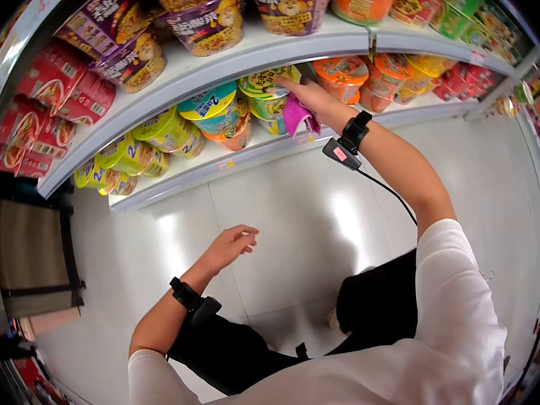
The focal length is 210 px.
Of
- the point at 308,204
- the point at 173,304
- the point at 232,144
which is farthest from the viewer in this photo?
the point at 308,204

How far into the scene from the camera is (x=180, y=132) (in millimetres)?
457

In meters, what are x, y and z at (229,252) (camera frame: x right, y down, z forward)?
(-0.077, 0.096, 0.383)

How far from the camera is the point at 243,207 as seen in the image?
754 millimetres

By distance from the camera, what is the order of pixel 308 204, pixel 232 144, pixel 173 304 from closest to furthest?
pixel 173 304
pixel 232 144
pixel 308 204

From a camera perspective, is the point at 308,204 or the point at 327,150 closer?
the point at 327,150

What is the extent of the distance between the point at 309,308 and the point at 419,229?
54.2 cm

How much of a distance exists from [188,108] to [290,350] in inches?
31.97

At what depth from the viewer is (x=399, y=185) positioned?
0.933 feet

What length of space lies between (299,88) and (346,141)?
13.3cm

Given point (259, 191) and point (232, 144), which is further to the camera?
point (259, 191)

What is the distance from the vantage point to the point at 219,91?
391mm

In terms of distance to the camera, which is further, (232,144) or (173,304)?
(232,144)

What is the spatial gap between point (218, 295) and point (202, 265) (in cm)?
43.8

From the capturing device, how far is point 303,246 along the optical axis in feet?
2.408

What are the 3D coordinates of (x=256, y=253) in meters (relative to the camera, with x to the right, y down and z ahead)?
(-0.048, 0.184, 0.725)

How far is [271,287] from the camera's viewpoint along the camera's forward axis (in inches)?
27.50

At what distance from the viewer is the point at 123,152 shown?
39.7 centimetres

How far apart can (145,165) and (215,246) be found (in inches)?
13.18

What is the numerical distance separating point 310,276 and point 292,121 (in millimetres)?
541

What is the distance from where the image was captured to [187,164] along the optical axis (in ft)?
1.979

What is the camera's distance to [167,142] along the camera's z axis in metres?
0.445

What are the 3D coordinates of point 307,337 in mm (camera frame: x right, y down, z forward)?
(137, 488, 628)
